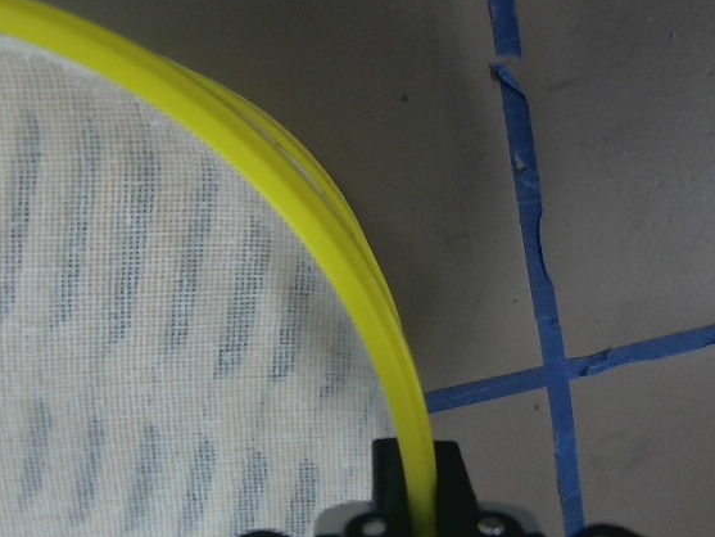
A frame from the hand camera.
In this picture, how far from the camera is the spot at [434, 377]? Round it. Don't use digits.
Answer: Twenty-five centimetres.
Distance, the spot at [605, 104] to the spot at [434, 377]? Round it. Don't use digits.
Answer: Thirteen centimetres.
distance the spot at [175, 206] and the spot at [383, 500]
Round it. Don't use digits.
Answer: Nine centimetres.
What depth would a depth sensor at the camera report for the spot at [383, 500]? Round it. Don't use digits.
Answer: Thirteen centimetres.
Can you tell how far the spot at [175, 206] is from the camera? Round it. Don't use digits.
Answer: Sixteen centimetres.
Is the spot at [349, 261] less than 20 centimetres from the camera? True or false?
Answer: True.
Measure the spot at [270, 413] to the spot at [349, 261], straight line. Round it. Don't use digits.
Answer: Eight centimetres.
